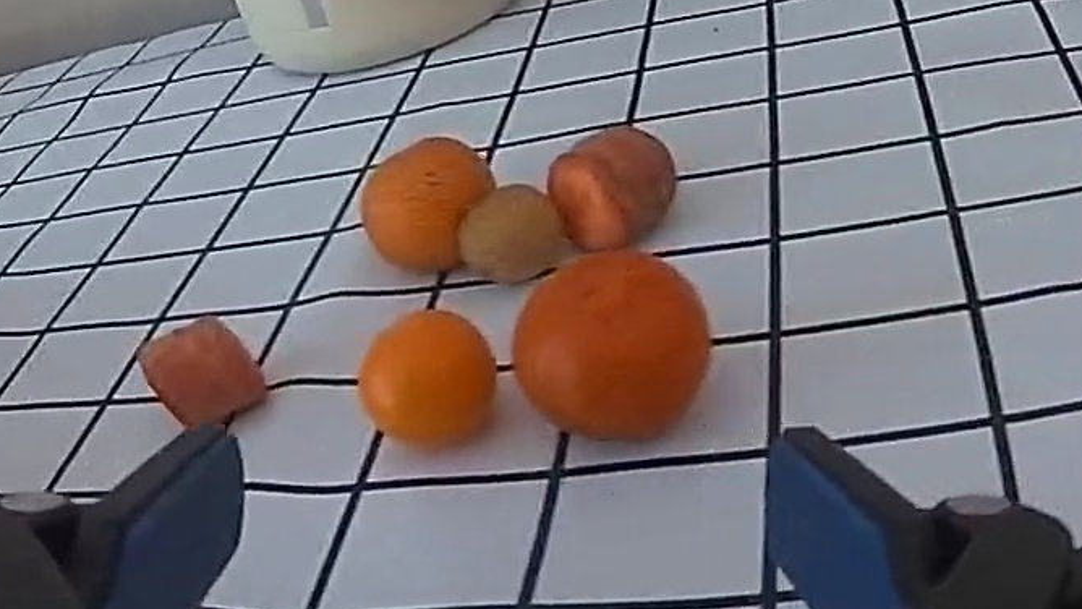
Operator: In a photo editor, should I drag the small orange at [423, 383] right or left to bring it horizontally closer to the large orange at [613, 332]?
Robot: Right
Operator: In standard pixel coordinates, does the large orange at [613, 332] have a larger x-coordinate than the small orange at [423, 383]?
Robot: Yes
